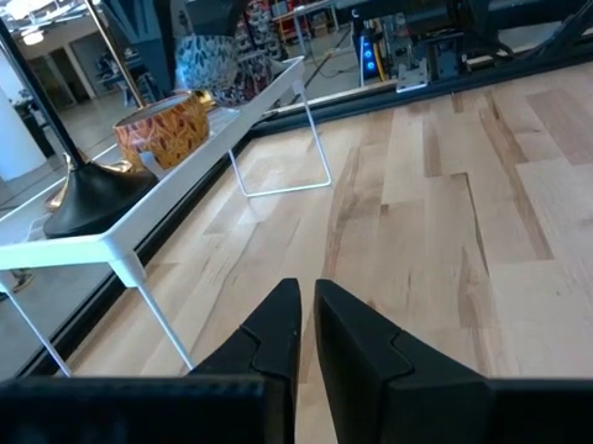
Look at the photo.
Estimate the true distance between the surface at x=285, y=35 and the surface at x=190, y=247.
131.4 in.
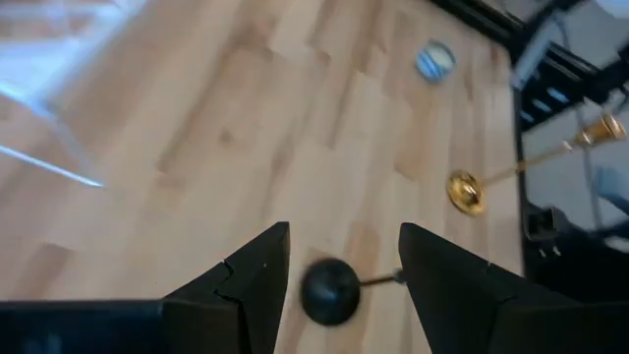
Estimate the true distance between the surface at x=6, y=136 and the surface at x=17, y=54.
3.7 in.
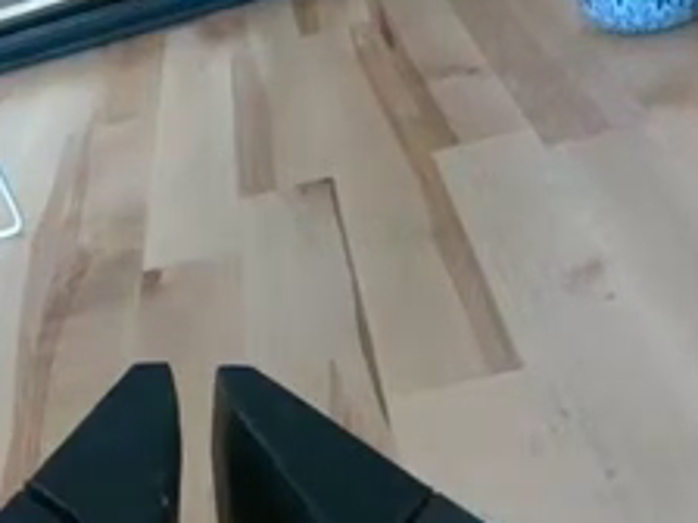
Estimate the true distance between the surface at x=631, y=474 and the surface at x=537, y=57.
11.8 in.
